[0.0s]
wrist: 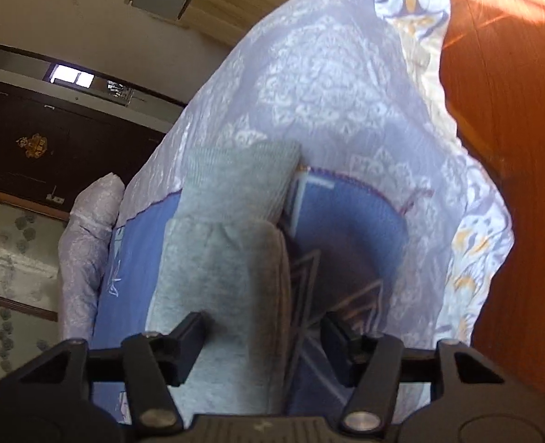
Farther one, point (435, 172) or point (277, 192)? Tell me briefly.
That would be point (435, 172).
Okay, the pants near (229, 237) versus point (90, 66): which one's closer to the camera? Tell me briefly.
It's the pants near (229, 237).
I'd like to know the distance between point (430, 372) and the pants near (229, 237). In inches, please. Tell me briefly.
3.8 in
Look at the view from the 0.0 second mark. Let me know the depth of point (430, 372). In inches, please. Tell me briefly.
Roughly 3.3 in from the viewpoint.
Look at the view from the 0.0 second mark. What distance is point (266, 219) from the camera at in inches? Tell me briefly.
About 6.3 in.
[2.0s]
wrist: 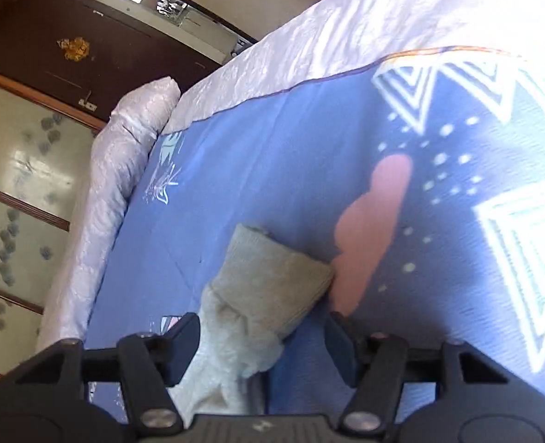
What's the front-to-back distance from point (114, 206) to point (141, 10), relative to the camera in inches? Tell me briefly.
Point (141, 10) is 51.9 in farther back.
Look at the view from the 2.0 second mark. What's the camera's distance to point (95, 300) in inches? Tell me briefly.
Point (95, 300) sits about 33.4 in away.
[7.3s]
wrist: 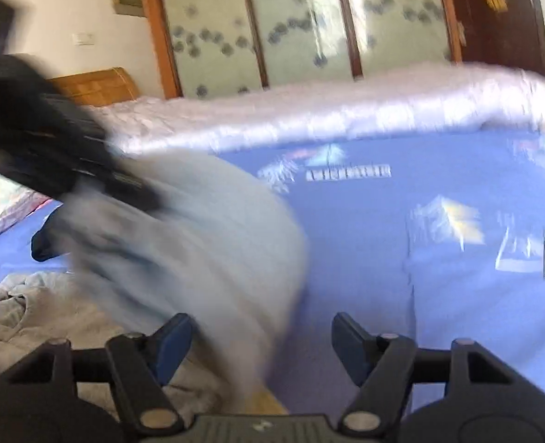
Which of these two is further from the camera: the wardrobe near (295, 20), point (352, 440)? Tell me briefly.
It would be the wardrobe near (295, 20).
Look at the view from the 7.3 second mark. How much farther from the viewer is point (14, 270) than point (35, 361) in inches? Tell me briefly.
Looks like 16.4 in.
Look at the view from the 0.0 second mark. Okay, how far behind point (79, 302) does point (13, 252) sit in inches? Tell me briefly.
It's 34.9 in deeper.
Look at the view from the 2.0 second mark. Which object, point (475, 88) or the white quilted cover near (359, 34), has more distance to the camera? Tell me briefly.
The white quilted cover near (359, 34) is the farther one.
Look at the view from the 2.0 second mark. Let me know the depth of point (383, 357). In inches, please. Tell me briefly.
It's about 3.2 in away.
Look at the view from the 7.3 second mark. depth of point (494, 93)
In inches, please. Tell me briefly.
Depth: 29.1 in.
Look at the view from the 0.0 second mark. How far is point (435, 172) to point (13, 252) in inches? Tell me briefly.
Straight line: 93.3 in.
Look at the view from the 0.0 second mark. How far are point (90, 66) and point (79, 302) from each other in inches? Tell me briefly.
That's roughly 59.8 in.
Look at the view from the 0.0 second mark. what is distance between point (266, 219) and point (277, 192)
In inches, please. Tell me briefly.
0.6 in or so.
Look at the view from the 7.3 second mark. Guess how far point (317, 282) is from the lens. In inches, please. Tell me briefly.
Around 12.9 in.
